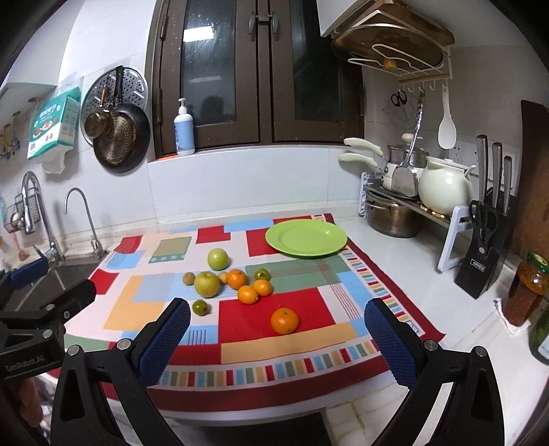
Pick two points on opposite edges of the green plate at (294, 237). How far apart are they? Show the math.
Physical size ≈ 21.7 cm
Edge pixels: (265, 235), (346, 240)
Apparent size = √((346 − 265)² + (240 − 235)²) = 81 px
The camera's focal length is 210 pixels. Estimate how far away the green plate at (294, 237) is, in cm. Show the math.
Depth = focal length × physical size / apparent size = 210 × 21.7 / 81 = 56.3 cm
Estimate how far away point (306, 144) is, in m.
0.671
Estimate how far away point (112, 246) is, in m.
0.578
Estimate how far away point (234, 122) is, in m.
0.613
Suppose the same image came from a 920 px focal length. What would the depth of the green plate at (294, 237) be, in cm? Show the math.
Depth = focal length × physical size / apparent size = 920 × 21.7 / 81 = 246.5 cm
